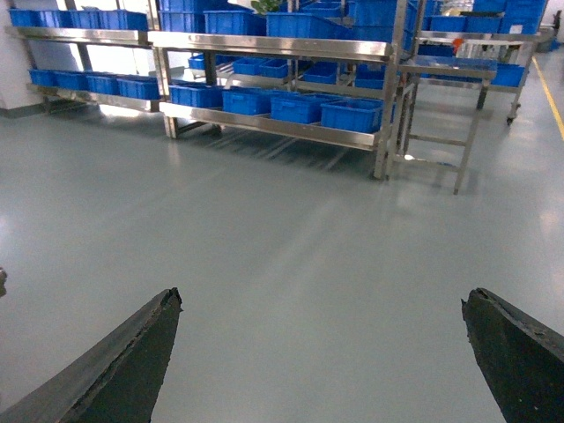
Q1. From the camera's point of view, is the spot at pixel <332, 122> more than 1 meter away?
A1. Yes

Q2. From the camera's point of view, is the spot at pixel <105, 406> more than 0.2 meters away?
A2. No

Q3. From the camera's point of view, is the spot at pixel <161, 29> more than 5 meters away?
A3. No

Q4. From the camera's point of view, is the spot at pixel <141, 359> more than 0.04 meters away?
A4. Yes

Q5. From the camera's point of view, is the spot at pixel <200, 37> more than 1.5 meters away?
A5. Yes

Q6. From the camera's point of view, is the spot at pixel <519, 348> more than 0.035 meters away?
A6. Yes

